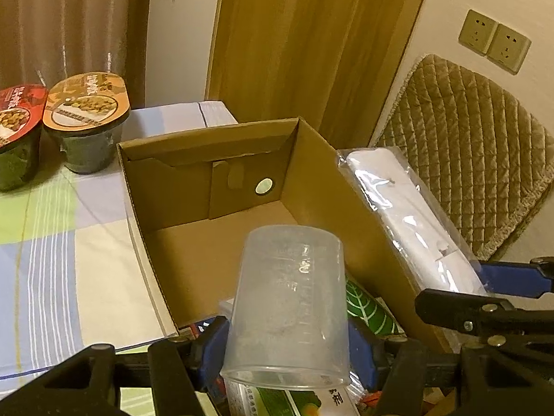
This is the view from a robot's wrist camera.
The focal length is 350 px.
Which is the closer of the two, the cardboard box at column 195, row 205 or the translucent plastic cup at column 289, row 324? translucent plastic cup
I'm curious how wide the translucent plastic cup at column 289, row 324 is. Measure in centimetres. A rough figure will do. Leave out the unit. 5
